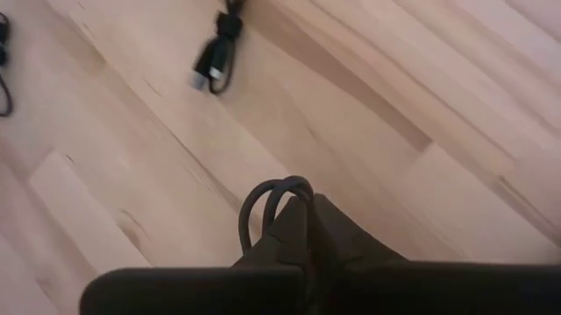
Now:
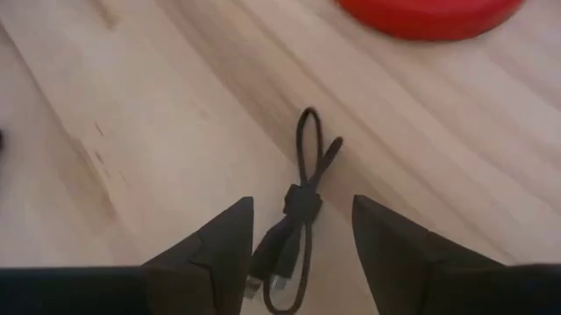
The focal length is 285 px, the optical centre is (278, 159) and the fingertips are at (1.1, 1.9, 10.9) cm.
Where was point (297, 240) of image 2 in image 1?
[225, 47]
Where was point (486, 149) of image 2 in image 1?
out of view
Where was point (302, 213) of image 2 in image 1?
[228, 31]
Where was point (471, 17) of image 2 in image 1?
out of view
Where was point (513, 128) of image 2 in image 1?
out of view
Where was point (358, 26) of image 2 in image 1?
out of view
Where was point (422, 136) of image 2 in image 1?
out of view
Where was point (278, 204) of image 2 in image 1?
[211, 28]
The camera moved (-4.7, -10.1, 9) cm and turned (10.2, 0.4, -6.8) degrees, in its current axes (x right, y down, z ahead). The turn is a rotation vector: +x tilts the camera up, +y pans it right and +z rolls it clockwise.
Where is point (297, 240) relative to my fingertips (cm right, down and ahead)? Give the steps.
Same point in image 1: (225, 47)
Lens distortion: small
Without the rotation = (225, 47) rotated by (-10.2, -0.4, 6.8) degrees = (236, 97)
Shift in y = 97 - 240 = -143 px
Pixels from centre = 97 - 159 = -62 px
Depth = (focal length * move down - pixels from centre * move ahead) / shift = (285 * (-10.1) - (-62) * 9) / (-143) = (-2878.5 - (-558)) / (-143) = -2320.5 / (-143) = 16.2 cm
Right of the camera = (x - centre x) * depth / focal length = (297 - 278) * 16.2 / 285 = 1.1 cm
Down from the camera = (y - centre y) * depth / focal length = (240 - 159) * 16.2 / 285 = 4.6 cm
Offset = (right, down, depth) - fingertips = (1.1, 4.6, 16.2) - (1.1, 1.9, 10.9) = (0.0, 2.7, 5.3) cm
If I closed now, would that point be between the fingertips? no
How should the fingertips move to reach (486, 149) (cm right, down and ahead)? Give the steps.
Same point in image 1: out of view, so can't triangulate
Depth ≈ 17.0 cm
Right of the camera ≈ 12.6 cm
Down from the camera ≈ -0.7 cm
Offset = (right, down, depth) - fingertips = (12.6, -0.7, 17.0) - (1.1, 1.9, 10.9) = (11.5, -2.6, 6.1) cm
If I closed now, would that point be between the fingertips? no
